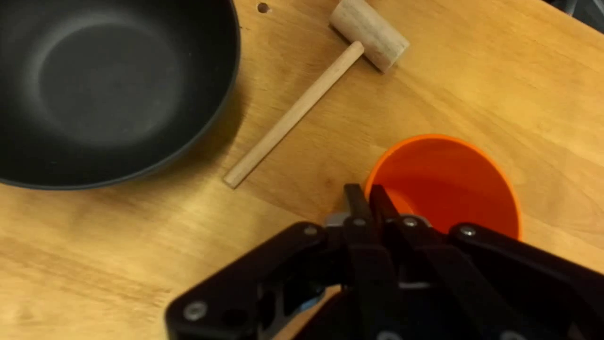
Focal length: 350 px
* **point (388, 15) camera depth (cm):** 30.9
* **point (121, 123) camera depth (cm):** 23.9
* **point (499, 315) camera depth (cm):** 7.4
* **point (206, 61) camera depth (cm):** 23.9
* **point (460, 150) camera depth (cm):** 18.7
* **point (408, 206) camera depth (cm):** 25.0
